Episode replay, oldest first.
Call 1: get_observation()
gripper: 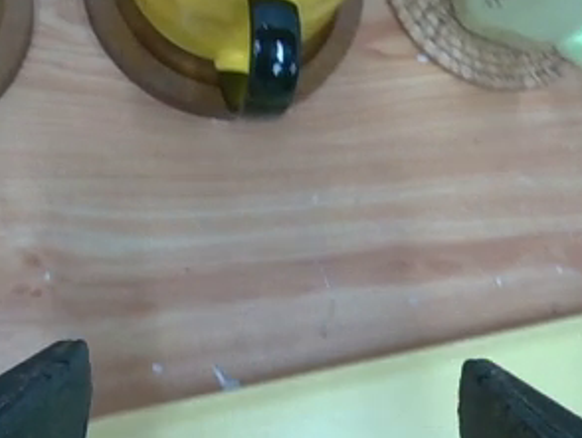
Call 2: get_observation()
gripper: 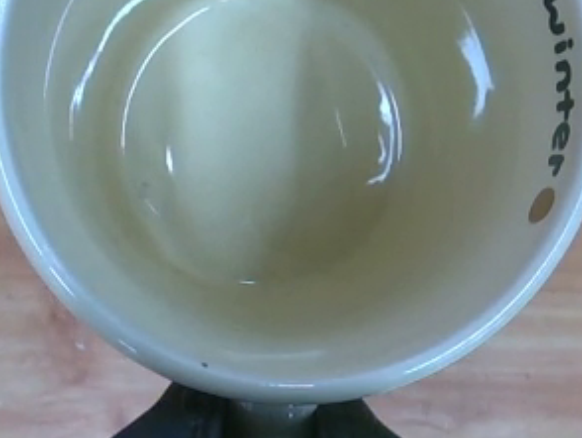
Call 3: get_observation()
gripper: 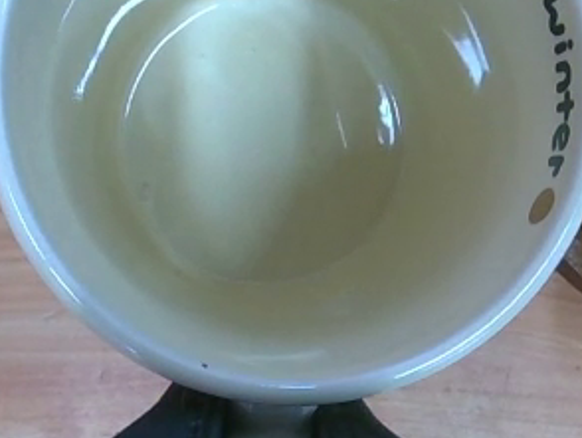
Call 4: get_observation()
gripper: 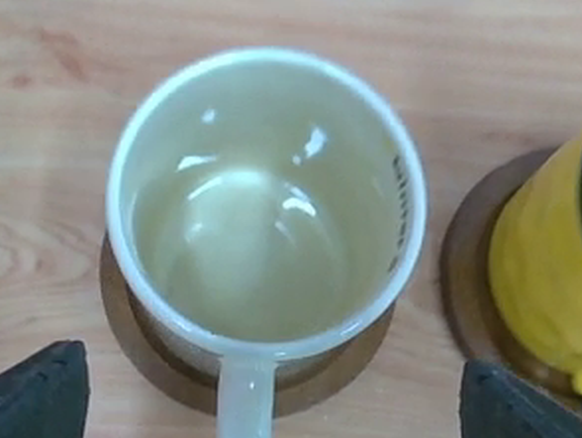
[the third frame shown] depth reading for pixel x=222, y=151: 13.2 cm
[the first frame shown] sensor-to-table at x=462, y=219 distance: 32.1 cm
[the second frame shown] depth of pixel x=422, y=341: 9.4 cm
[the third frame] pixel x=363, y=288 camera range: 12.0 cm
